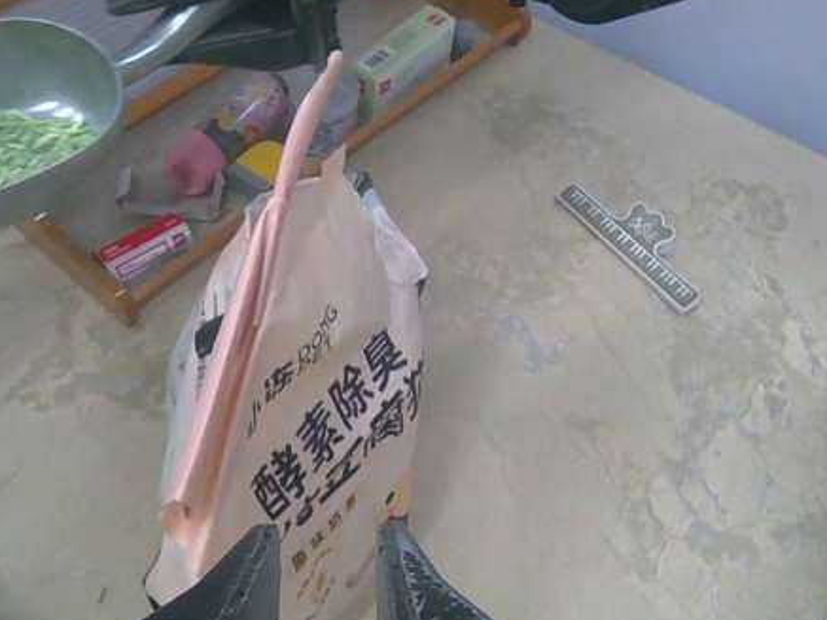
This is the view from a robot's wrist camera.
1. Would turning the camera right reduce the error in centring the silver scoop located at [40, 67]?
No
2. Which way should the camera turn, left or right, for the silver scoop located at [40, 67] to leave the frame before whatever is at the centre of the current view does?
Right
